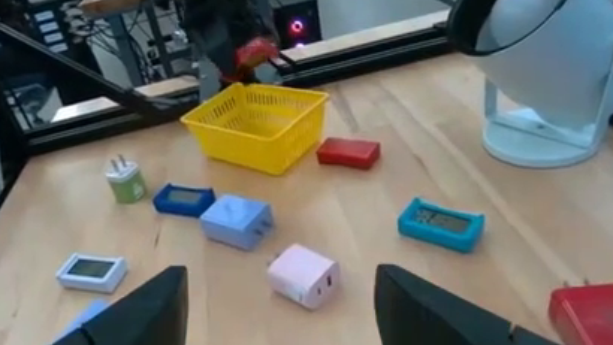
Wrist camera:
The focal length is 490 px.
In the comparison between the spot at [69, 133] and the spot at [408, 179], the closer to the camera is the spot at [408, 179].
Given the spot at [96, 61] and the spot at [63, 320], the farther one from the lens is the spot at [96, 61].
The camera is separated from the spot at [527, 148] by 512 millimeters.
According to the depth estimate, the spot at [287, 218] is 489 millimeters from the camera.
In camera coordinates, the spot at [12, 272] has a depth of 479 millimeters.
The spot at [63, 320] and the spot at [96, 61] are 1838 millimeters apart.
